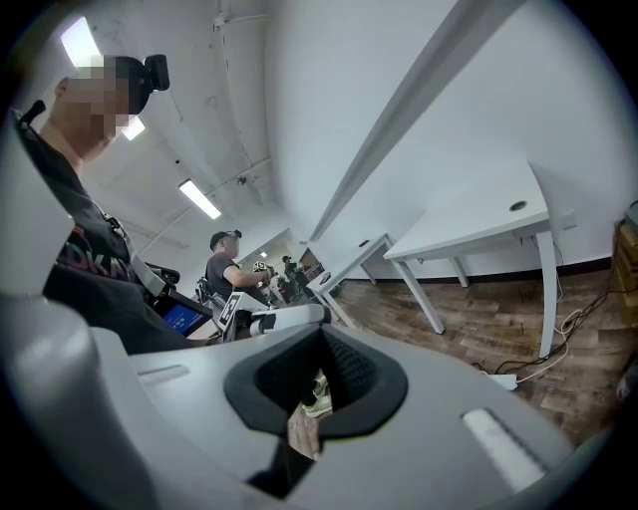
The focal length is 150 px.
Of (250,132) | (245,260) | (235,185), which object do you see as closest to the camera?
(250,132)

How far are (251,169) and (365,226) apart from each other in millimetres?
2339

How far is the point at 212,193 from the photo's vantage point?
2403mm

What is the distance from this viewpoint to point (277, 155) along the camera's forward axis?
7.425 feet

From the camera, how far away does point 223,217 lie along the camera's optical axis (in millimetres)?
3439

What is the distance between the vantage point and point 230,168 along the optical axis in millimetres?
2255

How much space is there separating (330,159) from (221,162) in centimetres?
194.4

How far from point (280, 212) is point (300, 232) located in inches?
31.70

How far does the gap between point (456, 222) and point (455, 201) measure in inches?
15.13

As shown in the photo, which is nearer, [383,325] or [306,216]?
[383,325]

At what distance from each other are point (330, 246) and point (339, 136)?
7.715 ft

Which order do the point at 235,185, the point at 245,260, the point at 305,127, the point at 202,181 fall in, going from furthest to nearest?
1. the point at 245,260
2. the point at 235,185
3. the point at 202,181
4. the point at 305,127

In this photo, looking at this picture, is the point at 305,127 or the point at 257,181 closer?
the point at 305,127

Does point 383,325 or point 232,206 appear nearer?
point 383,325

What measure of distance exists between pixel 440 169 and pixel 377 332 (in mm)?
1523

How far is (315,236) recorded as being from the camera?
3.535 m

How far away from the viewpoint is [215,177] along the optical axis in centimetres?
220.6

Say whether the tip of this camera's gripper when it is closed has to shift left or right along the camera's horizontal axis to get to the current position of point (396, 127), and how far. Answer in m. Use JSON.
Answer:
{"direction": "right", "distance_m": 0.515}

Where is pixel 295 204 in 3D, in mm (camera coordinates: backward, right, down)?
(-3043, -541, -971)

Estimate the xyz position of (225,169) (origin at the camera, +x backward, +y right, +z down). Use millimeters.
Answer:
(-2200, -1685, -1433)

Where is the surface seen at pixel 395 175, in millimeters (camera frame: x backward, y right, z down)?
(-1074, 598, -610)

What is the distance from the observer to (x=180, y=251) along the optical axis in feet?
10.774

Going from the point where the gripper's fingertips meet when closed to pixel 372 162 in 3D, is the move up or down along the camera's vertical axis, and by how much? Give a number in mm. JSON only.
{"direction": "up", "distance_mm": 821}

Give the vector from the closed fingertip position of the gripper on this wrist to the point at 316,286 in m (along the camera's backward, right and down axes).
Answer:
(-1.489, -0.046, 0.330)

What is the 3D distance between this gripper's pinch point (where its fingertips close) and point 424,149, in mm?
1174

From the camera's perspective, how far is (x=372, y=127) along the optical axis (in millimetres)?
813

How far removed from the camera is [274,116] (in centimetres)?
154.9
